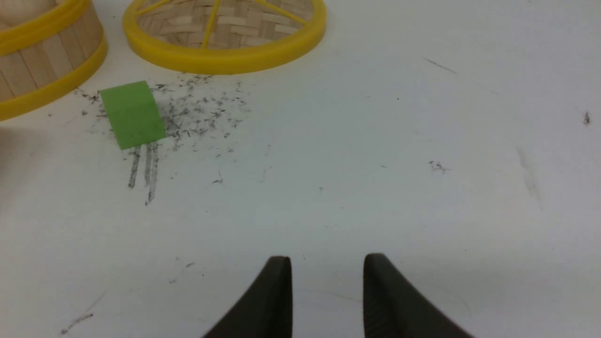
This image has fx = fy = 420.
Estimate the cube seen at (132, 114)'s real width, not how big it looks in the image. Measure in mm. 34 mm, roughly.
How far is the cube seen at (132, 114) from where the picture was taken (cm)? Close to 31.2 cm.
